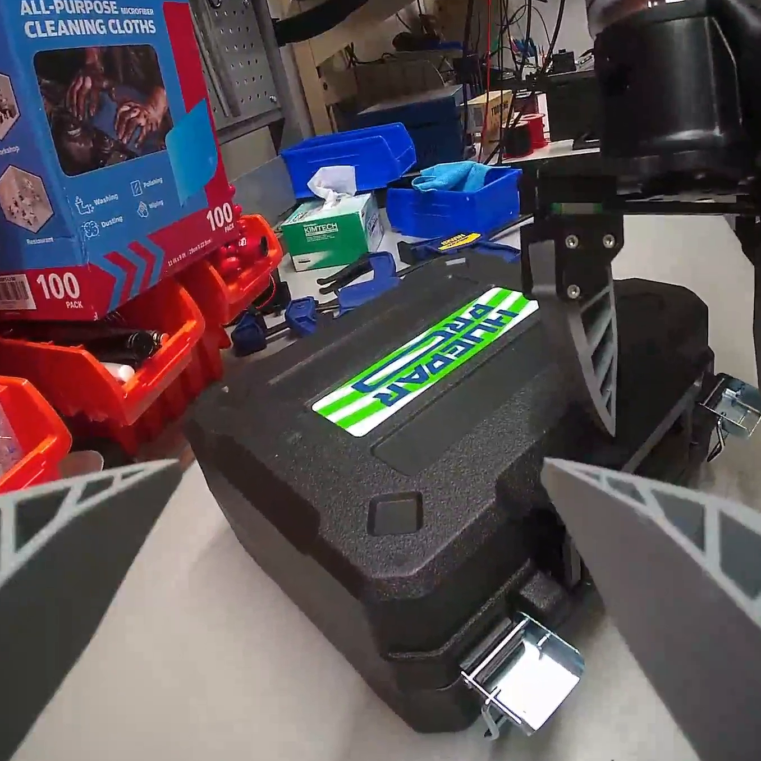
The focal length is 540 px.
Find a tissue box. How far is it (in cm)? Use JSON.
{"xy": [52, 46], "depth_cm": 29.5}
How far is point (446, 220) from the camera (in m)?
0.750
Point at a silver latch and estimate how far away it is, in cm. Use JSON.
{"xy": [526, 677], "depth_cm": 19.0}
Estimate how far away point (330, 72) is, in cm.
119.9
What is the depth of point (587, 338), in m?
0.205
